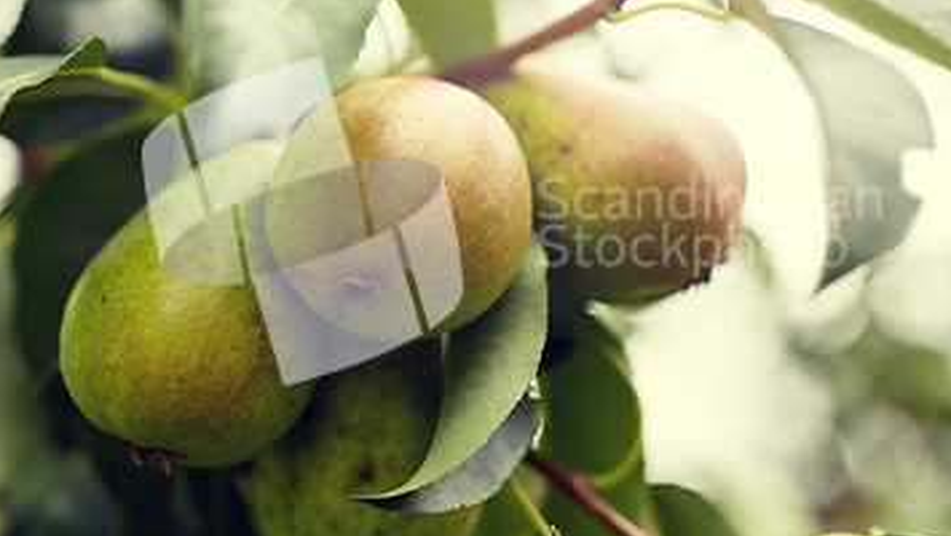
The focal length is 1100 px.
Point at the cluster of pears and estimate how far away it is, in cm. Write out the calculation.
Location: (384, 400)
Edge pixels: (132, 448), (684, 105)
Span in pixels = √((684 - 132)² + (448 - 105)²) = 650 px
Physical span ≈ 15.0 cm
Distance = focal length · physical span / span in pixels = 1100 · 15.0 / 650 = 25.4 cm
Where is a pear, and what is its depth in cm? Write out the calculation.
Location: (183, 333)
Edge pixels: (178, 462), (188, 175)
Span in pixels = √((188 - 178)² + (462 - 175)²) = 287 px
Physical span ≈ 6.4 cm
Distance = focal length · physical span / span in pixels = 1100 · 6.4 / 287 = 24.5 cm
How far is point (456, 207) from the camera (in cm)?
23.6
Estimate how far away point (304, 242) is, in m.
0.24
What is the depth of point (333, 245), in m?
0.24
